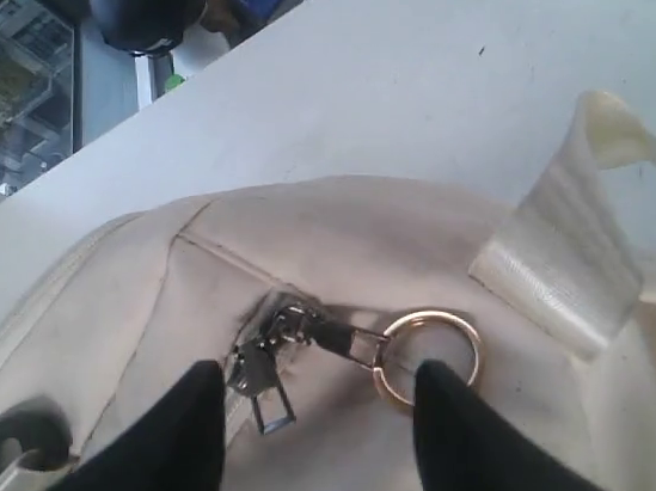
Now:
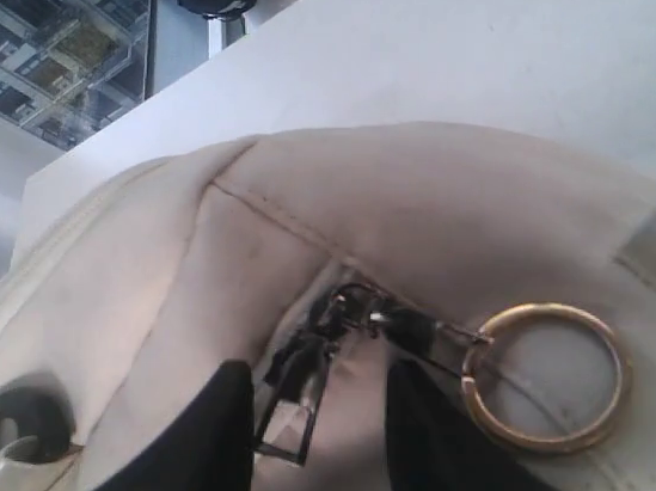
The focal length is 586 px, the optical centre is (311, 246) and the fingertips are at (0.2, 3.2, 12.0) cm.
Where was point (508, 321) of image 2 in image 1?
[403, 326]
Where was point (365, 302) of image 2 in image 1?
[299, 319]
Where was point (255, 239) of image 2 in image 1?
[214, 277]
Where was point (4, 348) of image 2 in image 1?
[3, 381]
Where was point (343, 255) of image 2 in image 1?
[282, 285]
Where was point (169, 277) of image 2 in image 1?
[147, 310]
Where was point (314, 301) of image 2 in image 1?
[262, 321]
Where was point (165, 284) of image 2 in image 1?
[145, 316]
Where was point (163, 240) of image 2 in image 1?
[140, 282]
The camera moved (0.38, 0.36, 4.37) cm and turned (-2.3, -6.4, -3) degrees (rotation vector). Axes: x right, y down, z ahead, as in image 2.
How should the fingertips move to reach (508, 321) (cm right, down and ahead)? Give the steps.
In image 1: (403, 326)
Lens distortion: small
With the camera's turn undone = (403, 326) rotated by (2.3, 6.4, 3) degrees = (467, 310)
Disparity in x = 467 - 508 = -41 px
Pixels from centre = 467 - 311 = 156 px
Depth = (focal length × move right - pixels from centre × move ahead) / disparity = (586 × 0.38 - 156 × 4.37) / (-41) = (222.68 - 681.72) / (-41) = -459.04 / (-41) = 11.2 cm
Right of the camera = (x - centre x) × depth / focal length = (508 - 311) × 11.2 / 586 = 3.8 cm
Down from the camera = (y - centre y) × depth / focal length = (321 - 246) × 11.2 / 586 = 1.4 cm
Offset = (right, down, depth) - fingertips = (3.8, 1.4, 11.2) - (0.2, 3.2, 12.0) = (3.6, -1.8, -0.8) cm
Between the fingers? no
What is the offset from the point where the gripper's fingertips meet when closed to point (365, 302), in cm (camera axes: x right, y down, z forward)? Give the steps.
In image 1: (299, 319)
Lens distortion: small
With the camera's turn undone = (299, 319) rotated by (2.3, 6.4, 3) degrees = (361, 296)
Disparity in y = 296 - 302 = -6 px, too small to triangulate
Estimated depth ≈ 12.0 cm
Right of the camera = (x - centre x) × depth / focal length = (365 - 311) × 12.0 / 586 = 1.1 cm
Down from the camera = (y - centre y) × depth / focal length = (302 - 246) × 12.0 / 586 = 1.1 cm
Offset = (right, down, depth) - fingertips = (1.1, 1.1, 12.0) - (0.2, 3.2, 12.0) = (0.9, -2.1, 0.0) cm
Between the fingers? no
